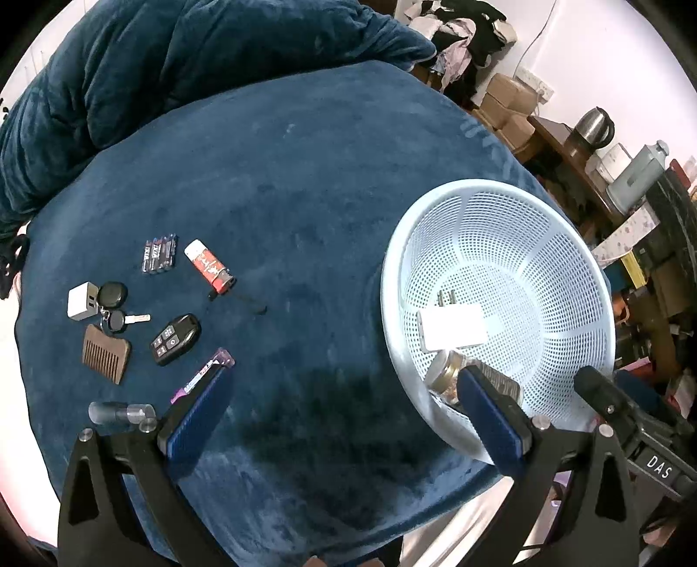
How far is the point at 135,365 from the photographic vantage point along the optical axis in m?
0.214

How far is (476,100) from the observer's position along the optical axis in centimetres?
125.3

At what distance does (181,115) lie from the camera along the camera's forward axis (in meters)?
0.407

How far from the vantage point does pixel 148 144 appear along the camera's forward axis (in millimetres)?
369

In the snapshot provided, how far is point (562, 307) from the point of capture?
9.60 inches

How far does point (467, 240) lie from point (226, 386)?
273 mm

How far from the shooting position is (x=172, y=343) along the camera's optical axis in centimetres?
21.7

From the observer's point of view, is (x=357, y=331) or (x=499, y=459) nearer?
(x=499, y=459)

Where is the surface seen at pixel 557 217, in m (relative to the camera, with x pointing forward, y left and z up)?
(0.221, -0.232, 0.081)

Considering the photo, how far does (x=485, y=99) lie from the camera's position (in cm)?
106.4

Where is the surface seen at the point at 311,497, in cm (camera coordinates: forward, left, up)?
(17.9, 3.0, -17.5)

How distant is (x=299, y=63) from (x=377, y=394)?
26.73 inches

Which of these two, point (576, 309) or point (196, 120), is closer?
point (576, 309)

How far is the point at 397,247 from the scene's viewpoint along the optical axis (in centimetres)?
19.4

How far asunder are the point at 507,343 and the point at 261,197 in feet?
1.075

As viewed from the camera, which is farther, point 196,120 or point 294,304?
point 196,120

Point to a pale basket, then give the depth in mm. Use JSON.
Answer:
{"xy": [562, 244], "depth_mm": 228}

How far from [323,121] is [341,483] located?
1.629ft
